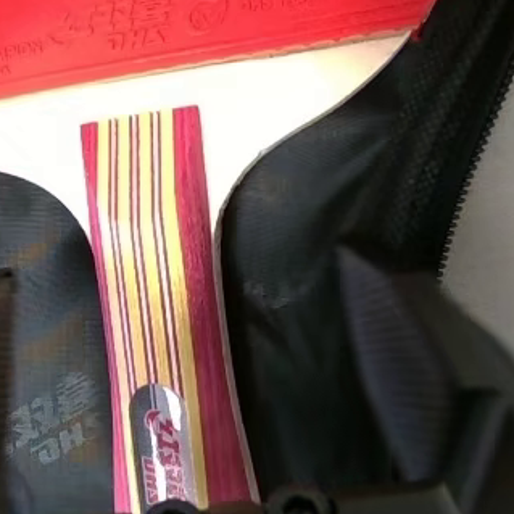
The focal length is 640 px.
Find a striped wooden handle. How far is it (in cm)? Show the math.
Pixel: (179, 443)
Edges: (104, 319), (220, 303)
Apparent span = √((220 − 104)² + (319 − 303)²) = 117 px
Physical span ≈ 2.4 cm
Distance from the camera = focal length × physical span ÷ apparent span = 640 × 2.4 ÷ 117 = 13.1 cm
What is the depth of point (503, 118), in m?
0.130
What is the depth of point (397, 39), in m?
0.121
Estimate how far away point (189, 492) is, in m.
0.130
